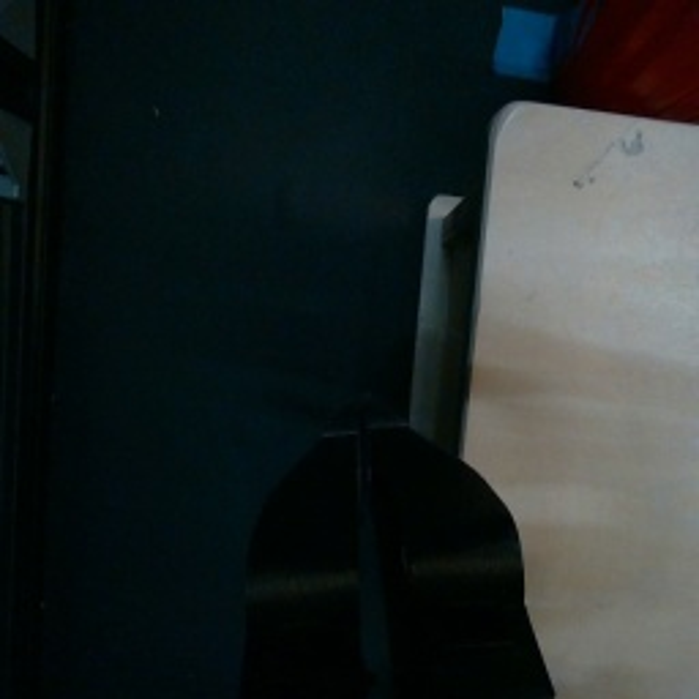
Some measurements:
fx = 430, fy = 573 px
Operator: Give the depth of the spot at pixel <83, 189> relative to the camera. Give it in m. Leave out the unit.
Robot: 0.239
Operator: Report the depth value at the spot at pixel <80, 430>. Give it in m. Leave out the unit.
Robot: 0.251
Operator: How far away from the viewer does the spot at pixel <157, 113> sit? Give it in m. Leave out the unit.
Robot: 0.237
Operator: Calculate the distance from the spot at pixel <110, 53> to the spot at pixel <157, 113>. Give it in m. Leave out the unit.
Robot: 0.034
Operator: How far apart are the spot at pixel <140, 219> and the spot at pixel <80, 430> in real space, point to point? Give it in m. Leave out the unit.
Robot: 0.100
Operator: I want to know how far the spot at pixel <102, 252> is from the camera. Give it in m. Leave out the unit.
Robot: 0.242
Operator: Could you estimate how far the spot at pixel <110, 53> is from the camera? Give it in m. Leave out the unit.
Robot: 0.233
